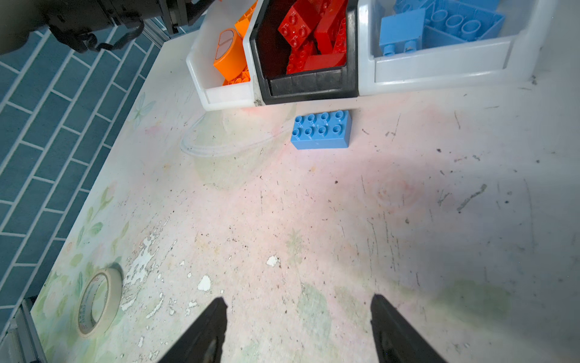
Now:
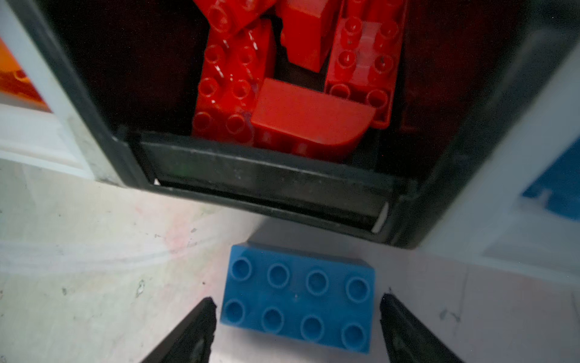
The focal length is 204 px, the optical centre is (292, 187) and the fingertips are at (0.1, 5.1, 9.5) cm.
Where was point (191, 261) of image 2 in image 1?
[281, 138]
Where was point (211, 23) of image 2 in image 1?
[291, 45]
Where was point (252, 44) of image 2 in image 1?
[305, 49]
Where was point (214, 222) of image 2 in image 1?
[290, 122]
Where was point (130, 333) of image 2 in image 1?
[257, 167]
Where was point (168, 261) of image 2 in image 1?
[272, 140]
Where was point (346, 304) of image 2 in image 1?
[334, 120]
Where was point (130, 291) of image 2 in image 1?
[257, 153]
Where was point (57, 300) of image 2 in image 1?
[232, 161]
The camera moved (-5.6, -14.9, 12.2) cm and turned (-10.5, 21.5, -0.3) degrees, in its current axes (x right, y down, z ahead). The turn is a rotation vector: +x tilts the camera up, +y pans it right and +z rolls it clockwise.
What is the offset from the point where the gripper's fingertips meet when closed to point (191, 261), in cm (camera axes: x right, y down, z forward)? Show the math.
Match in image 1: (281, 138)
Lens distortion: small
Corrected for the turn = (281, 138) rotated by (10.5, -21.5, 0.3) degrees = (195, 88)
Shift in y = 88 - 261 = -173 px
Pixels from centre = 88 - 187 = -99 px
Depth = (focal length * move down - pixels from centre * move ahead) / shift = (204 * (-14.9) - (-99) * 12.2) / (-173) = (-3039.6 - (-1207.8)) / (-173) = -1831.8 / (-173) = 10.6 cm
Right of the camera: about -5.3 cm
Down from the camera: about 3.5 cm
Offset = (right, down, depth) - fingertips = (-5.3, 3.5, 10.6) - (0.1, 5.1, 9.5) = (-5.4, -1.6, 1.1) cm
Between the fingers? no
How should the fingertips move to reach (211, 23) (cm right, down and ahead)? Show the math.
Match in image 1: (291, 45)
Lens distortion: small, but non-square pixels can throw off triangulation
Depth by eye: about 8.8 cm
Right of the camera: about -3.5 cm
Down from the camera: about -6.6 cm
Offset = (right, down, depth) - fingertips = (-3.5, -6.6, 8.8) - (0.1, 5.1, 9.5) = (-3.6, -11.7, -0.7) cm
Between the fingers? no
